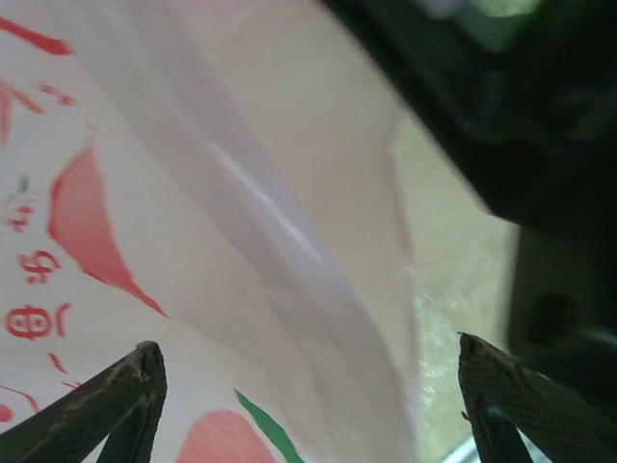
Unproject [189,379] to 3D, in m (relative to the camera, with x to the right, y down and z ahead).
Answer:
(-0.083, 0.109, 0.270)

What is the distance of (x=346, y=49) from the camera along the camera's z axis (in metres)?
0.330

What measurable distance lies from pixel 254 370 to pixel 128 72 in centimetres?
24.4

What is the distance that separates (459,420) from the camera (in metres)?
0.320

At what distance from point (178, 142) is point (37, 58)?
0.370 ft

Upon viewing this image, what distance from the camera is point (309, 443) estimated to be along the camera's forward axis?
0.287 meters

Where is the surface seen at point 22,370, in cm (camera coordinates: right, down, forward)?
(-18.4, 9.3, 24.3)

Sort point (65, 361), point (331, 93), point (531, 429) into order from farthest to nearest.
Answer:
1. point (331, 93)
2. point (65, 361)
3. point (531, 429)

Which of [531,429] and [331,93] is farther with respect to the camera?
[331,93]

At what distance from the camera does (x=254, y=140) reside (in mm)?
301

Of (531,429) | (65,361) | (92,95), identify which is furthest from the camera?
(92,95)

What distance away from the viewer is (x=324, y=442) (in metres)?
0.290

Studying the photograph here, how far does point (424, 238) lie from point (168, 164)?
221 mm

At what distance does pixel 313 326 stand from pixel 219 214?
114 mm

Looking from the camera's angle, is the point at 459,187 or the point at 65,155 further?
the point at 459,187

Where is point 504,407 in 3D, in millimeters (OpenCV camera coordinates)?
(41, 37, 76)

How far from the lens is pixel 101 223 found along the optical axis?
26.5 centimetres

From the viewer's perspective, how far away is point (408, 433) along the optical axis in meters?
0.308

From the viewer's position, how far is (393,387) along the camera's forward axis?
309 millimetres

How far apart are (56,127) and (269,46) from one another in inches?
6.86

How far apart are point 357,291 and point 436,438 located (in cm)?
14.2

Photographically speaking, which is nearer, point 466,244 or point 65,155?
point 65,155

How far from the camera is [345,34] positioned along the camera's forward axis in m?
0.331
